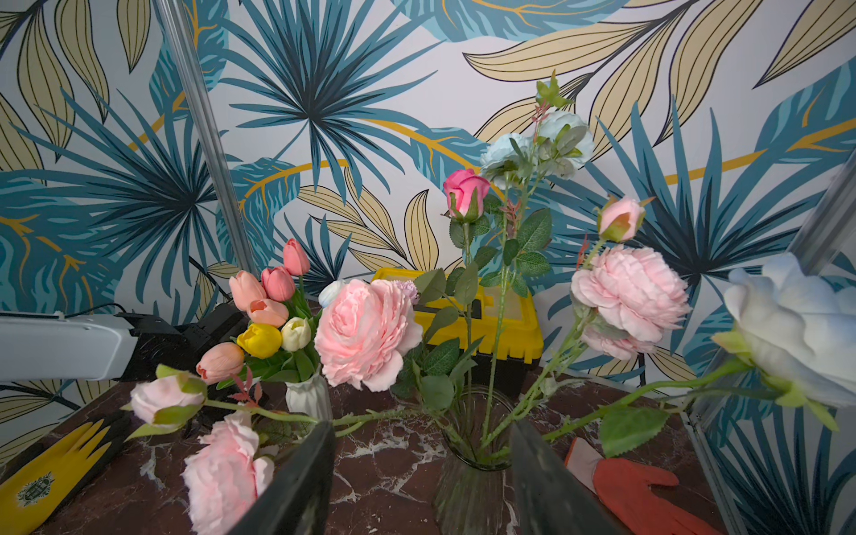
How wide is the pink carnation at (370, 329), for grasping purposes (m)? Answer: 0.073 m
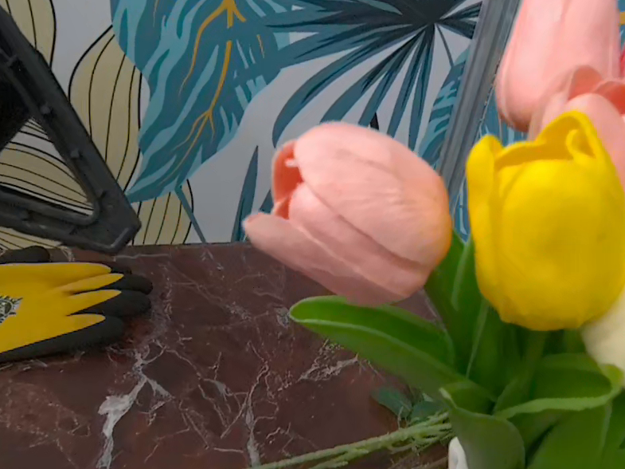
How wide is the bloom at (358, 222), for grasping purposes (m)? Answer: 0.040 m
